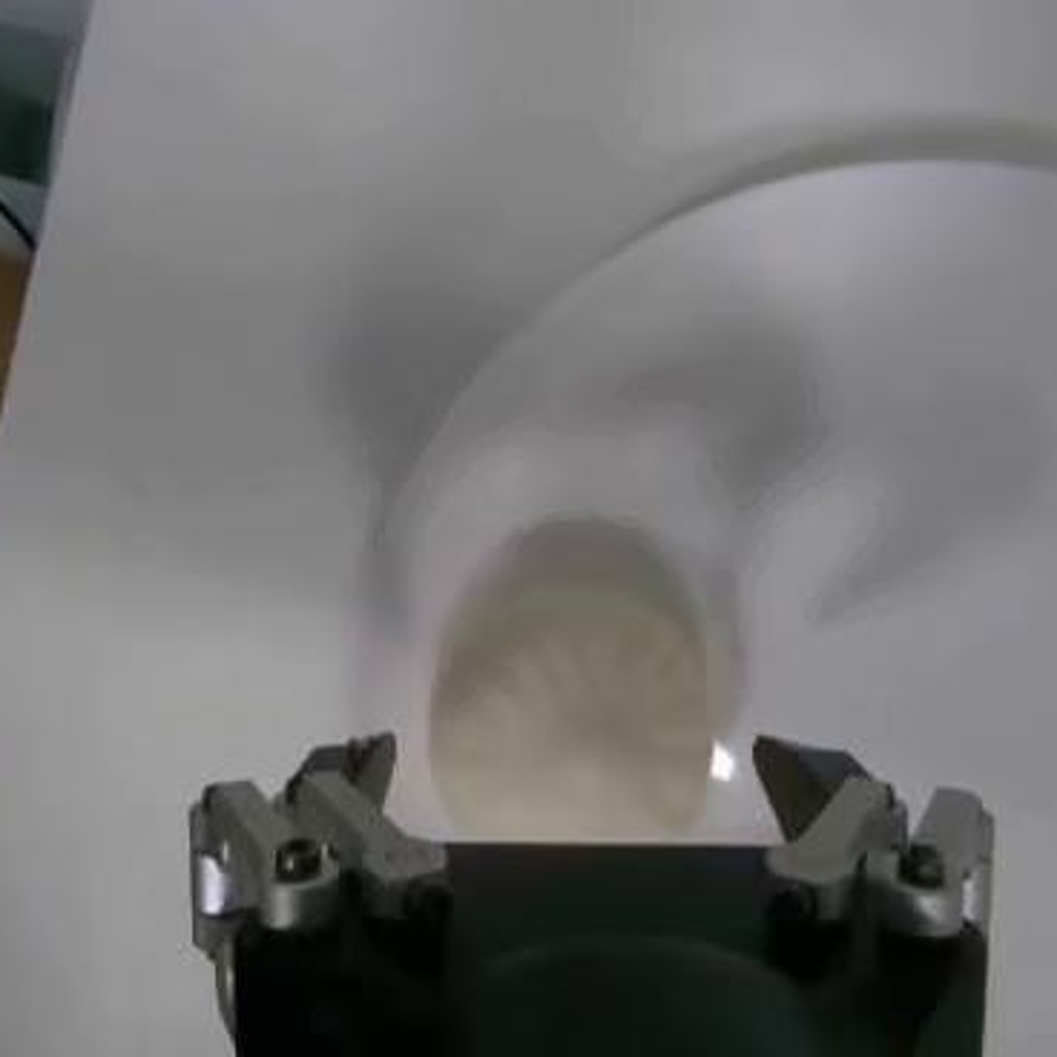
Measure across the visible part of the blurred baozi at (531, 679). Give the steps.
Real size ≈ 7.9 cm
Edge pixels: (435, 679), (708, 679)
Apparent size = 708 − 435 = 273 px
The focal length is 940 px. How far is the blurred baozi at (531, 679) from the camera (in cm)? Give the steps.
Distance = focal length × real size ÷ apparent size = 940 × 7.9 ÷ 273 = 27.2 cm
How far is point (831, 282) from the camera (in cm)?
26.1
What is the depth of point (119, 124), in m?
0.28
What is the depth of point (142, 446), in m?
0.29
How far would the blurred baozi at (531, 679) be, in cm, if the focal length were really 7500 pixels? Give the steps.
Distance = focal length × real size ÷ apparent size = 7500 × 7.9 ÷ 273 = 217.0 cm
